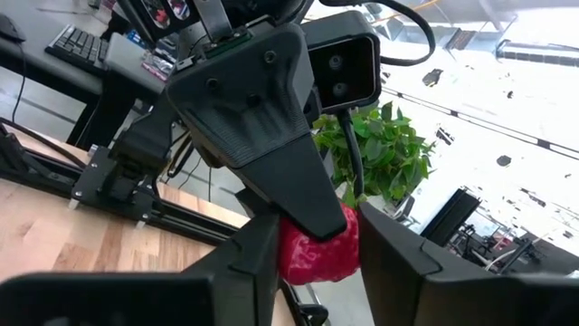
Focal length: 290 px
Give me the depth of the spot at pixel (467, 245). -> 3715 millimetres
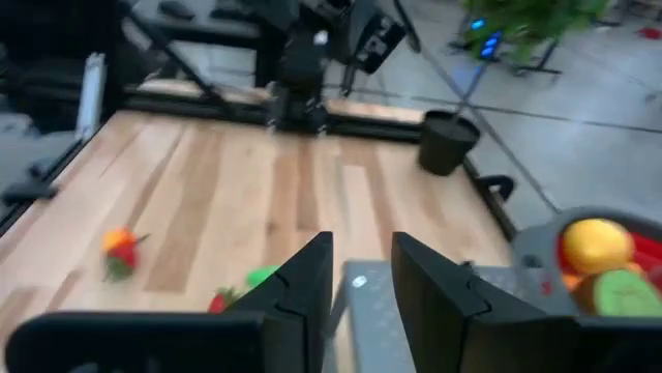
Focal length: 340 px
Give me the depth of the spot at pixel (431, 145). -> 652 millimetres
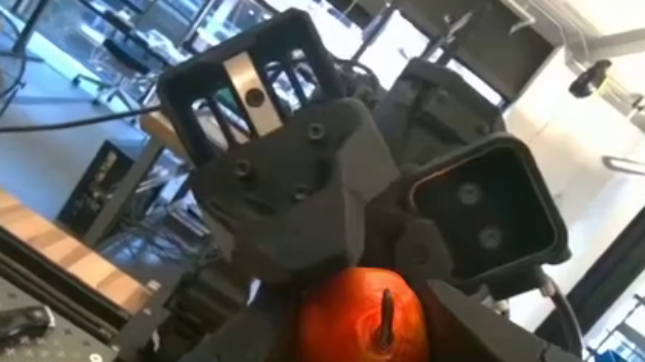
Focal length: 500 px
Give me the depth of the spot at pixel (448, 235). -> 189 millimetres
